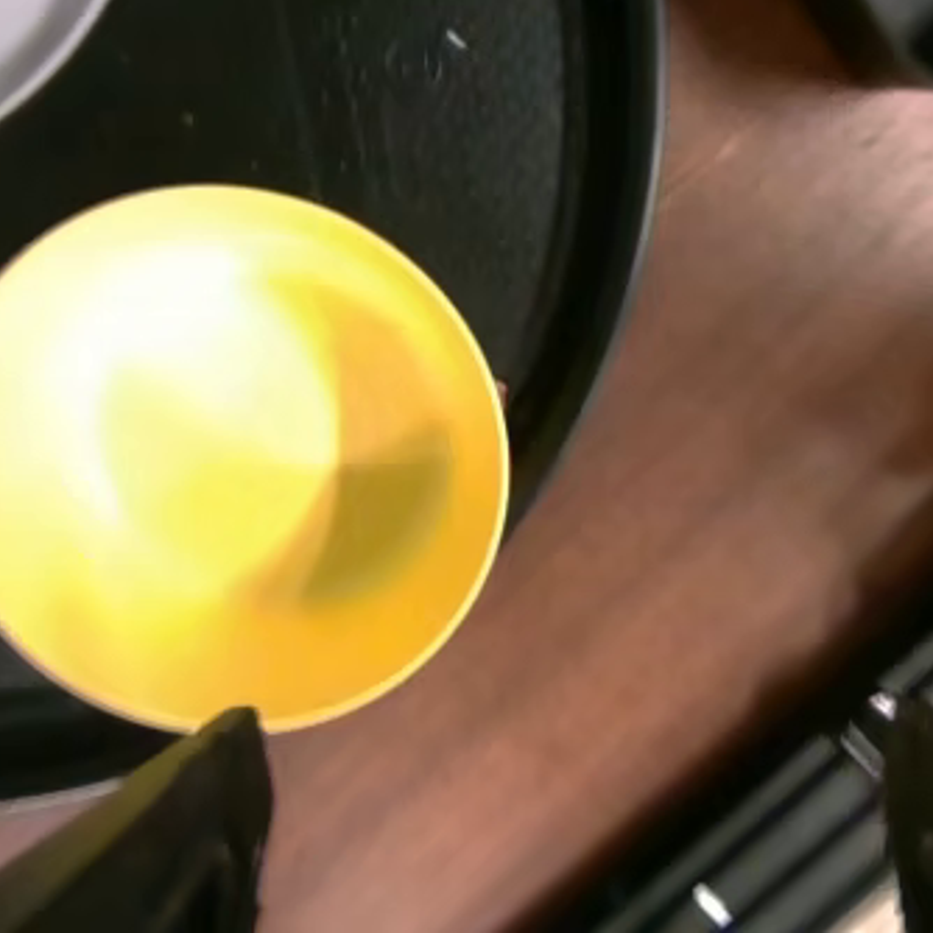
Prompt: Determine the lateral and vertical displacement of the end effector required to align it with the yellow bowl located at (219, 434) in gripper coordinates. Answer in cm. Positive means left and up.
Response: (9.4, -3.2)

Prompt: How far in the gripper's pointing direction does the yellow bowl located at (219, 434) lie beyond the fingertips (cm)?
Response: 14.0

